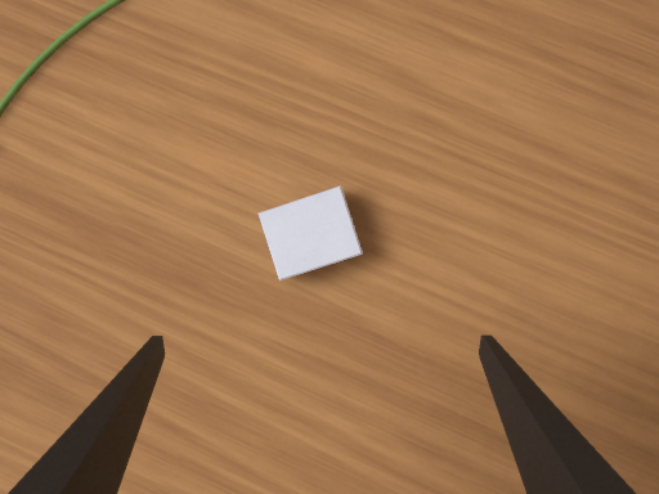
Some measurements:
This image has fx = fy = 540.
What distance separates the block at x=310, y=233 from the camera? A rough figure will do.
=> approximately 26 centimeters
How far is the spot at x=101, y=221 to the block at x=310, y=233? A rough figure will do.
=> approximately 12 centimeters
What is the Euclidean distance between the spot at x=605, y=7 and the spot at x=28, y=398? A rough figure will do.
=> approximately 37 centimeters
Tell me if the spot at x=102, y=113 is beyond 39 centimeters from the camera.
=> nope
How far is the spot at x=605, y=7 from me, looking through this camera? A rough figure will do.
=> approximately 27 centimeters
How far away does the spot at x=112, y=200 sit from the point where this was shot? A rough figure will do.
=> approximately 29 centimeters
What is the Euclidean distance between the spot at x=112, y=200 and the spot at x=300, y=133? A rough figure will do.
=> approximately 11 centimeters
Say the depth of the spot at x=28, y=398. A rough figure will do.
=> approximately 29 centimeters
